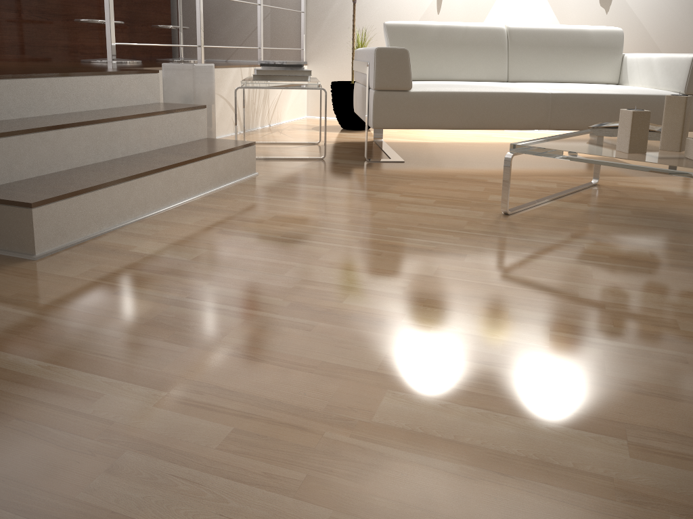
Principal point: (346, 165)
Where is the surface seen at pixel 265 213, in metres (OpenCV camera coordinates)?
(-0.28, 0.17, 2.03)

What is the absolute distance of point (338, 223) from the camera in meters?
1.93

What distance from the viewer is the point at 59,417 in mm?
890

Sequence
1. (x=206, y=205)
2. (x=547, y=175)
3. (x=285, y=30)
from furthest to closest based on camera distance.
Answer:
1. (x=285, y=30)
2. (x=547, y=175)
3. (x=206, y=205)

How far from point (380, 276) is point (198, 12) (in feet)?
8.22

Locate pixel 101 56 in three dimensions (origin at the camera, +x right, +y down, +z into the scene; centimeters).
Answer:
(-185, -82, 449)

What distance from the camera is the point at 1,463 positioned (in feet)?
2.59

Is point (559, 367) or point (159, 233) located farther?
point (159, 233)

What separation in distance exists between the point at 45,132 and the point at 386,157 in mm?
1768

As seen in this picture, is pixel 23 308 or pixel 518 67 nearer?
pixel 23 308

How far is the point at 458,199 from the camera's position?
2.28 m

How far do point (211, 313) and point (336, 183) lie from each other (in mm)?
1310

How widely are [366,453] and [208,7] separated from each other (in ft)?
16.0

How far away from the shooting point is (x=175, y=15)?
5.31 metres

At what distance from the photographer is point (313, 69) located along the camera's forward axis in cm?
494

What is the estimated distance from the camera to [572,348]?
44.7 inches

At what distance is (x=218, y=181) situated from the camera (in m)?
2.38

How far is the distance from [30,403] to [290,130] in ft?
11.0

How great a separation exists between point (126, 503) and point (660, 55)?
131 inches

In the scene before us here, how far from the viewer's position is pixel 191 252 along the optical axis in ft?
5.34

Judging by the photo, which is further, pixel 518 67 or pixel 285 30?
pixel 285 30

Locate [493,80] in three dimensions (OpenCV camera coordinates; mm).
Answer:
(865, -499, 3483)

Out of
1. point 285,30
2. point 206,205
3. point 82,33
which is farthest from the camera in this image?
point 285,30
